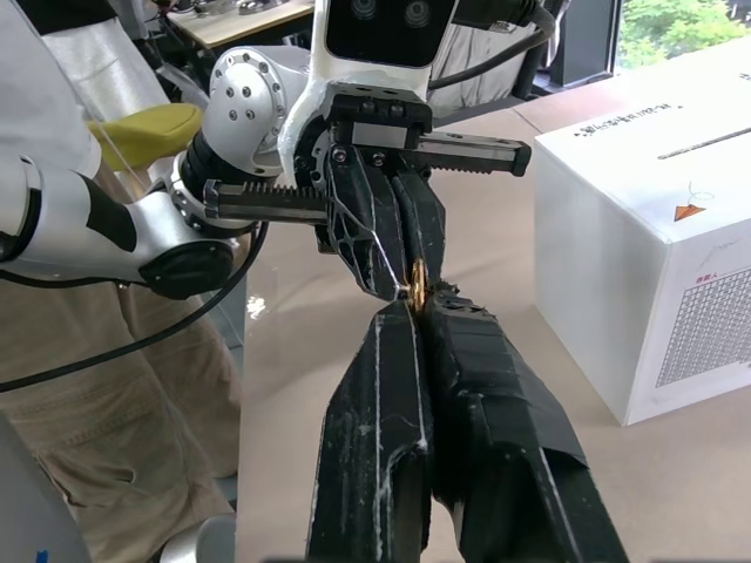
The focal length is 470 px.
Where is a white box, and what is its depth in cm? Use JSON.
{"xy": [645, 290], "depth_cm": 22.6}
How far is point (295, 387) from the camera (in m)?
0.334
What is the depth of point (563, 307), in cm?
31.7
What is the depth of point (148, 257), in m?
0.321
